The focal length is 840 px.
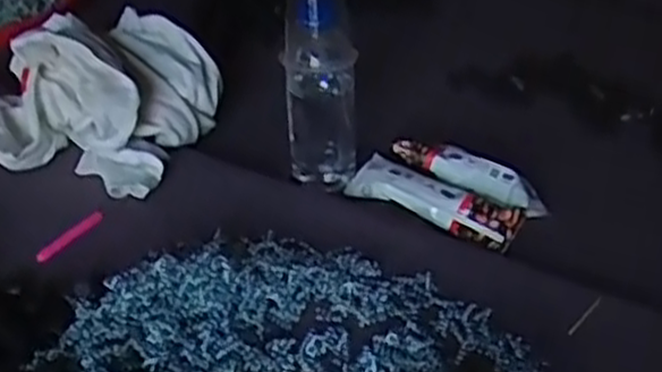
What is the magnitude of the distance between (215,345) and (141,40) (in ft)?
1.218

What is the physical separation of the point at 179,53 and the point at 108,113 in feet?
0.398

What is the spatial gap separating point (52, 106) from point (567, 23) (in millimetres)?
835

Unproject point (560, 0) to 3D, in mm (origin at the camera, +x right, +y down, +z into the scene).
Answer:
(345, -279, 1244)

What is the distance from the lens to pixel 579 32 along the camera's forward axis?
1309 mm

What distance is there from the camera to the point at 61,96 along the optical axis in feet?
2.496

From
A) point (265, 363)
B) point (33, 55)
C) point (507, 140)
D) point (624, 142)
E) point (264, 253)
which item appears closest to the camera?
point (265, 363)

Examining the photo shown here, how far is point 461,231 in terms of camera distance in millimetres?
687

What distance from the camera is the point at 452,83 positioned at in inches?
38.07

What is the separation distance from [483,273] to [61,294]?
306 mm

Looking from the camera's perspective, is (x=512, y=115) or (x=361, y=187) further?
(x=512, y=115)

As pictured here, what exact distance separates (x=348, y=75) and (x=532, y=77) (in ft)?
0.796

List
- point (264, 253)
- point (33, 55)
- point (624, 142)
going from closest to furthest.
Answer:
1. point (264, 253)
2. point (33, 55)
3. point (624, 142)

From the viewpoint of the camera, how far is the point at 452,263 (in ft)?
2.069

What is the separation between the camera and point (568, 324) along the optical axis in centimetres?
58.2

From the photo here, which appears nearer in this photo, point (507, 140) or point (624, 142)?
point (624, 142)

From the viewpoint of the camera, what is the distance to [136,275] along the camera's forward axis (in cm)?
60.4

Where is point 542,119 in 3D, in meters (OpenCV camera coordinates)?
(0.222, -0.070, 0.871)

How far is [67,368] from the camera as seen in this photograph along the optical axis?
53.1cm

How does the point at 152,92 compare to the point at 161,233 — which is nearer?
the point at 161,233

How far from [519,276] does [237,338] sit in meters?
0.215

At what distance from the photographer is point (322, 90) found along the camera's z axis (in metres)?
0.738

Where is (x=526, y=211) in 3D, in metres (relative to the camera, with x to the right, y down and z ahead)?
(0.161, 0.021, 0.685)
